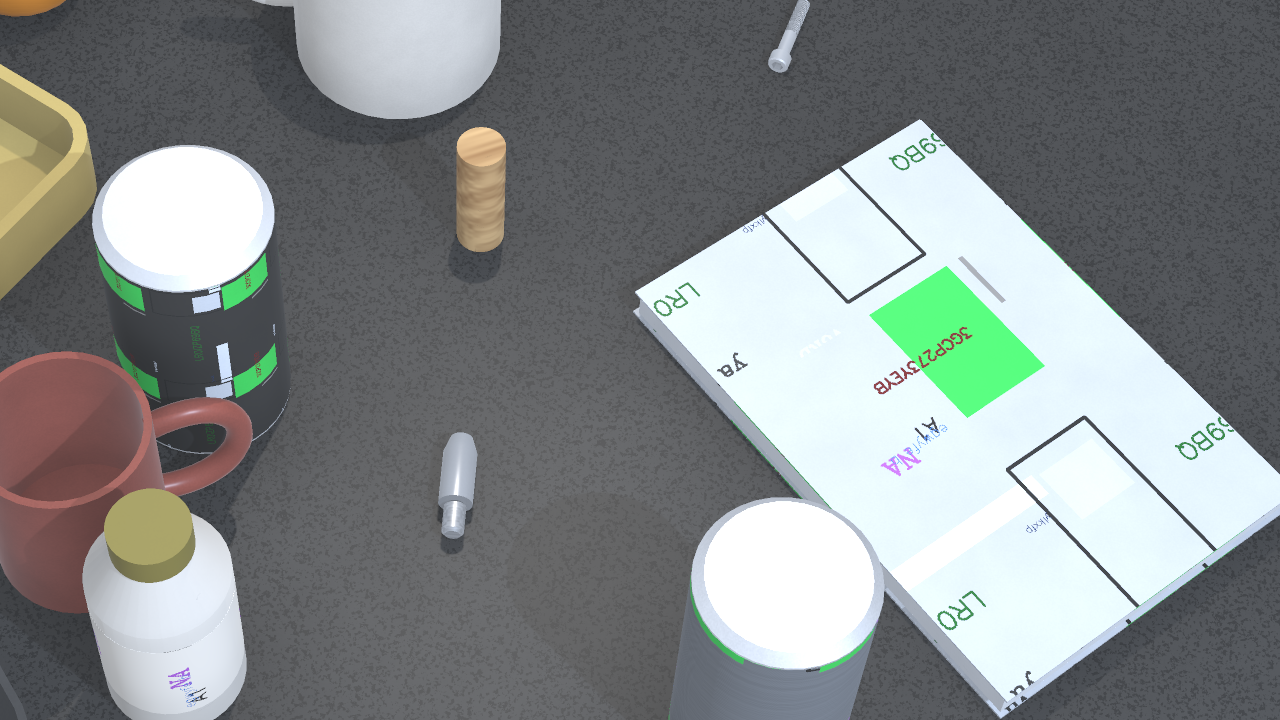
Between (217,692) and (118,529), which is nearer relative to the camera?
(118,529)

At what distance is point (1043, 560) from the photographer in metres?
1.020

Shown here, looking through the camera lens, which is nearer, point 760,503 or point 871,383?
point 760,503

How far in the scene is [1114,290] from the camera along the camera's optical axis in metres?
1.111

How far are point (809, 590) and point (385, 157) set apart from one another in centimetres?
33.6

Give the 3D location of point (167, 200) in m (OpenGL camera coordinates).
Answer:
(-0.173, 0.058, -0.958)

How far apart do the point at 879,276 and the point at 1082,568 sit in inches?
6.04

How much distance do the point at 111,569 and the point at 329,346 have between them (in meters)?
0.191

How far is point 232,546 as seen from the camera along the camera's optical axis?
3.345 feet

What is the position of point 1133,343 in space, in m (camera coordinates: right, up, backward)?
(0.203, 0.007, -1.078)

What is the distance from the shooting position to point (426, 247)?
3.616 ft

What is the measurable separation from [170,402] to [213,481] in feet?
0.114

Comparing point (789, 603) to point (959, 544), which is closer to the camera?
point (789, 603)

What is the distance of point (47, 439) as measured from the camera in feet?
3.309

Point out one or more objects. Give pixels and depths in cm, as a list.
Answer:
- bolt (788, 39): 116.6 cm
- cylinder (480, 189): 106.5 cm

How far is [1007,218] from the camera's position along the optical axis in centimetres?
110.9

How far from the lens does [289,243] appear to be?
1.099m

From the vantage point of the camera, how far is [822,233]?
1099 millimetres
